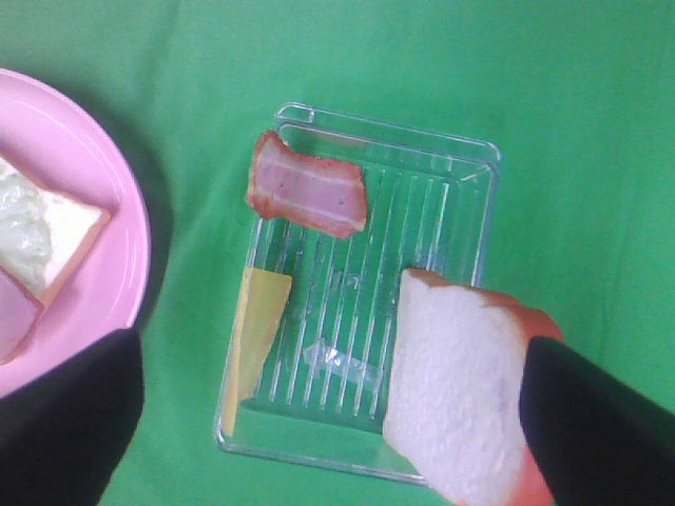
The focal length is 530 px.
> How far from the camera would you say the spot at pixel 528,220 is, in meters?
0.358 m
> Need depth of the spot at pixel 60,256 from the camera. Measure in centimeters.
31.5 cm
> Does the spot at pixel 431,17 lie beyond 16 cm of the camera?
yes
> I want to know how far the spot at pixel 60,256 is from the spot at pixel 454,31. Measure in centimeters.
28.8 cm
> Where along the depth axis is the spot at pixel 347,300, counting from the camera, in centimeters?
34.7 cm
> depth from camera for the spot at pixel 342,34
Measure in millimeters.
352 mm
